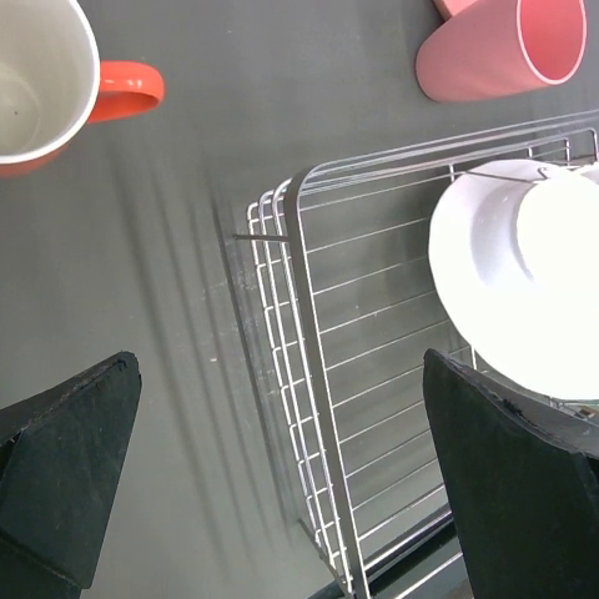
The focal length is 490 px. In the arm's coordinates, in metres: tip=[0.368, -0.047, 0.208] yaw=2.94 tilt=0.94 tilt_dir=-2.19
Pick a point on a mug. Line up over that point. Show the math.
Mug: pixel (503, 46)
Where the gripper would land: (141, 320)
Offset right in the picture ≈ 0.224 m
Offset up in the picture ≈ 0.183 m
Picture right, in the arm's axes = (cos(yaw), sin(yaw)) = (cos(2.94), sin(2.94)) = (-0.980, 0.200)
Picture up, in the arm's axes = (-sin(yaw), cos(yaw)) = (-0.200, -0.980)
Move = offset right × picture right + offset up × picture up = 0.224 × (-0.980, 0.200) + 0.183 × (-0.200, -0.980) = (-0.256, -0.135) m
Goal = tip + move = (0.368, -0.047) + (-0.256, -0.135) = (0.112, -0.182) m
Distance to move = √((-0.256)² + (-0.135)²) = 0.289 m
Lined up to begin with (within 0.02 m)? 0.289 ≥ 0.02, so no
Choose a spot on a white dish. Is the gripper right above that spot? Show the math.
White dish: pixel (557, 348)
Where the gripper would land: (141, 320)
Offset right in the picture ≈ 0.274 m
Offset up in the picture ≈ -0.026 m
Picture right, in the arm's axes = (cos(yaw), sin(yaw)) = (cos(2.94), sin(2.94)) = (-0.980, 0.200)
Picture up, in the arm's axes = (-sin(yaw), cos(yaw)) = (-0.200, -0.980)
Move = offset right × picture right + offset up × picture up = 0.274 × (-0.980, 0.200) + (-0.026) × (-0.200, -0.980) = (-0.263, 0.080) m
Goal = tip + move = (0.368, -0.047) + (-0.263, 0.080) = (0.105, 0.033) m
Distance to move = √((-0.263)² + 0.080²) = 0.275 m
Lined up (within 0.02 m)? 0.275 ≥ 0.02, so no
